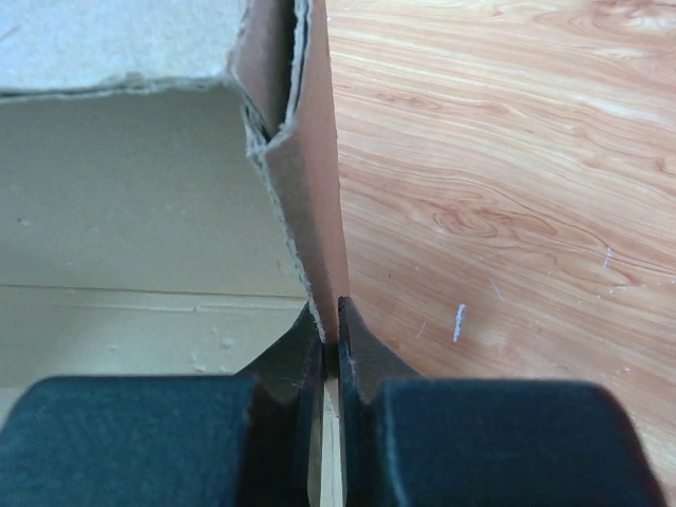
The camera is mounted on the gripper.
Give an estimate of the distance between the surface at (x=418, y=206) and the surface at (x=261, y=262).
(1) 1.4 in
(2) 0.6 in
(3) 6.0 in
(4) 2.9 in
3
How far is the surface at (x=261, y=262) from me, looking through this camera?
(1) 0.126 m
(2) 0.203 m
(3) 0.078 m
2
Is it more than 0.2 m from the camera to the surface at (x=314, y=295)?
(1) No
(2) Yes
1
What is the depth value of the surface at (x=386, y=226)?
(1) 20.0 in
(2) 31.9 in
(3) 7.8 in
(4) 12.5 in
4
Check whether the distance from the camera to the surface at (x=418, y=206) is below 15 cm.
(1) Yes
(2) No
2
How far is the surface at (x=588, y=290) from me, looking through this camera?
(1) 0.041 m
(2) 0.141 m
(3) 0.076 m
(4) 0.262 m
4
